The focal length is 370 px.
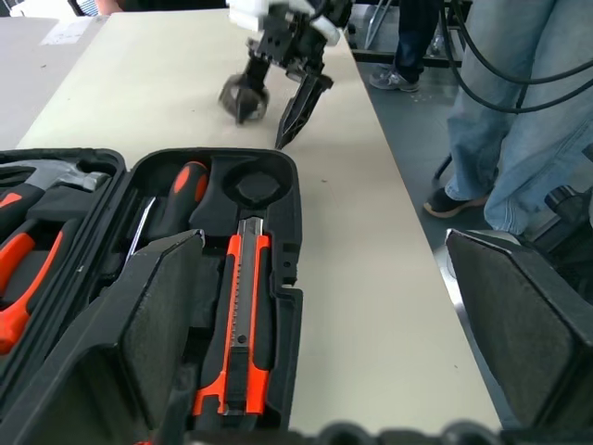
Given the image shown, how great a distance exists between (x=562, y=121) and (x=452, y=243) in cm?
84.9

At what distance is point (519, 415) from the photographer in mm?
72

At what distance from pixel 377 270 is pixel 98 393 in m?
0.228

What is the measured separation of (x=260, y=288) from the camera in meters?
0.235

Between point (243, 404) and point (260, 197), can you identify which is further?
point (260, 197)

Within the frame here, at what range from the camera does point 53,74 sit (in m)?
0.502

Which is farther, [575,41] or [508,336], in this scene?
[575,41]

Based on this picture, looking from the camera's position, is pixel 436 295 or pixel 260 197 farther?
pixel 260 197

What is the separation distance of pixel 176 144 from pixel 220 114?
0.215 ft

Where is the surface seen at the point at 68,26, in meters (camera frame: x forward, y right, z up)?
(0.628, -0.395, 0.344)

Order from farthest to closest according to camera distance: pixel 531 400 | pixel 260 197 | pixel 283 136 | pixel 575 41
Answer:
pixel 575 41 > pixel 283 136 > pixel 260 197 > pixel 531 400

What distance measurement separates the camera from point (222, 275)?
24.5 cm

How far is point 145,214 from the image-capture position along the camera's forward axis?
0.919ft

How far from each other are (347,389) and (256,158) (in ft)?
0.646

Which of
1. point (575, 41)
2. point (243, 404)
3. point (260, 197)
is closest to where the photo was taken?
point (243, 404)

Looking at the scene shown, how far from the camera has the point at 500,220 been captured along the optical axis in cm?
99.2

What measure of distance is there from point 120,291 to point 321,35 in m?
0.301

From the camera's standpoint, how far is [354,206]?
0.313m

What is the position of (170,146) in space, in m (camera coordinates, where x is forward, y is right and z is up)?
(0.377, -0.130, 0.081)

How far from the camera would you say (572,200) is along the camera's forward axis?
53.7 cm

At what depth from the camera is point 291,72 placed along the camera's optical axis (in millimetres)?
339

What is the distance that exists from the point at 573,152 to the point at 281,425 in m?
0.894

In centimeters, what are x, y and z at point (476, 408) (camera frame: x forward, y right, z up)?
(20.3, 10.1, -10.3)
